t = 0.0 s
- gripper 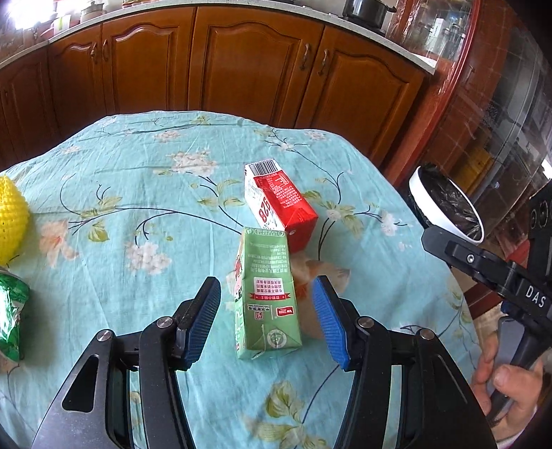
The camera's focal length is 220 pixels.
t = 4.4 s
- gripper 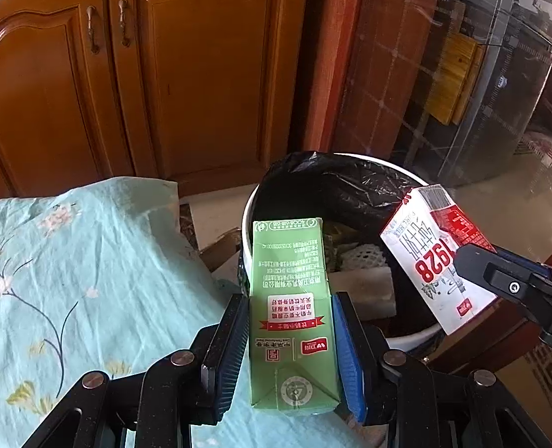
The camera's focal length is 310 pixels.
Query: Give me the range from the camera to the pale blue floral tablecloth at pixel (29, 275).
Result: about 21 cm
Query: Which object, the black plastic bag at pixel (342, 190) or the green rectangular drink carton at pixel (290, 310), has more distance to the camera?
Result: the black plastic bag
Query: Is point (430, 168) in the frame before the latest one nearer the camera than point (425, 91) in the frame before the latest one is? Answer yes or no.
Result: yes
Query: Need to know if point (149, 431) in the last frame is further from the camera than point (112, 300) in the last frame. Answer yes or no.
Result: no
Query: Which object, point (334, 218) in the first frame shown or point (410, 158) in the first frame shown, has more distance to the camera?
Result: point (410, 158) in the first frame shown
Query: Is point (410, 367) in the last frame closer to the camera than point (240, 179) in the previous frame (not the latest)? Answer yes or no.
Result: yes
